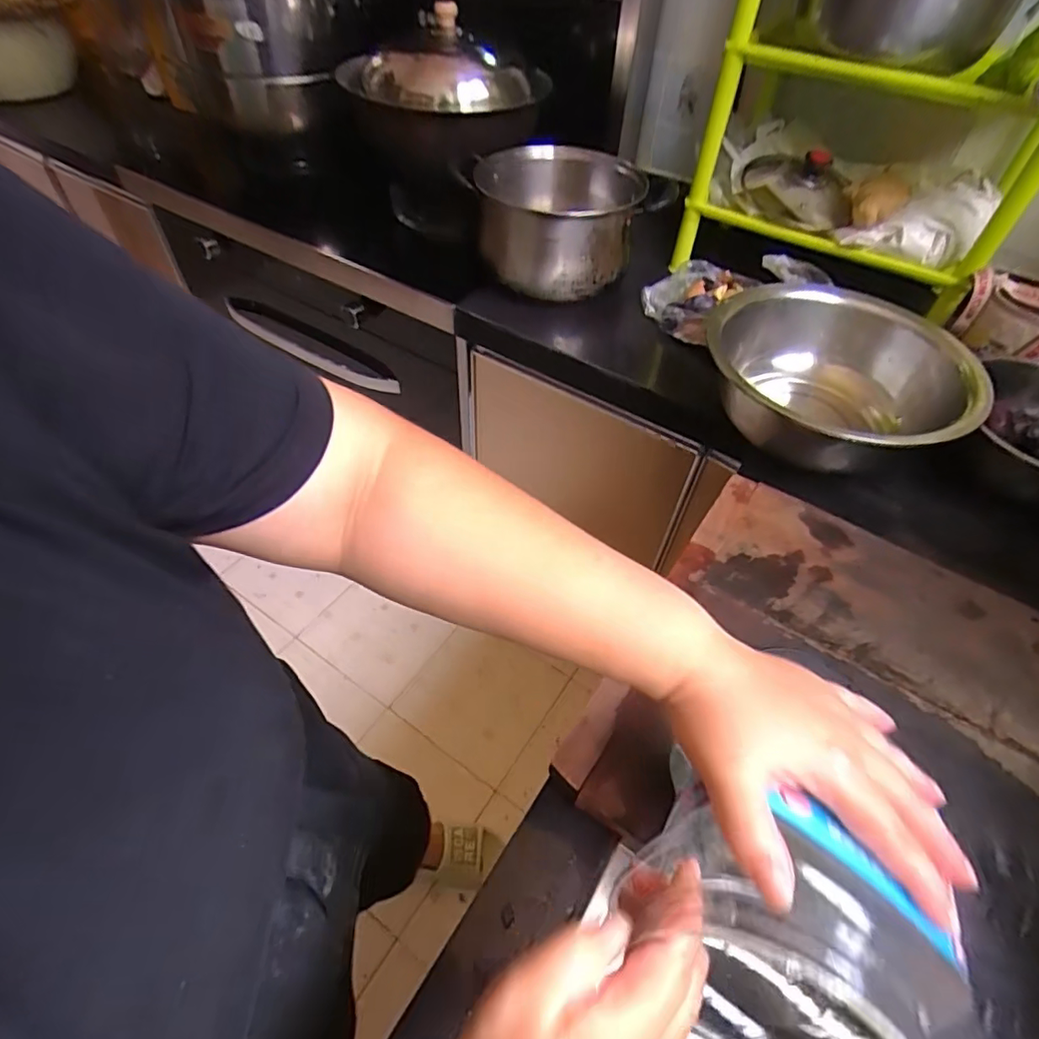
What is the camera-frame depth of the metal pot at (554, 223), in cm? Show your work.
Opposite edges: (464, 185), (678, 185)
True size across the view ≈ 33.6 cm
Size in the image = 678 - 464 = 214 px
Focal length ≈ 560 px
Distance from the camera = focal length · true size / size in the image = 560 · 33.6 / 214 = 87.9 cm
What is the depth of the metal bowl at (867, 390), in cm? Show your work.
Opposite edges: (720, 381), (991, 381)
True size across the view ≈ 33.5 cm
Size in the image = 991 - 720 = 271 px
Distance from the camera = focal length · true size / size in the image = 560 · 33.5 / 271 = 69.2 cm
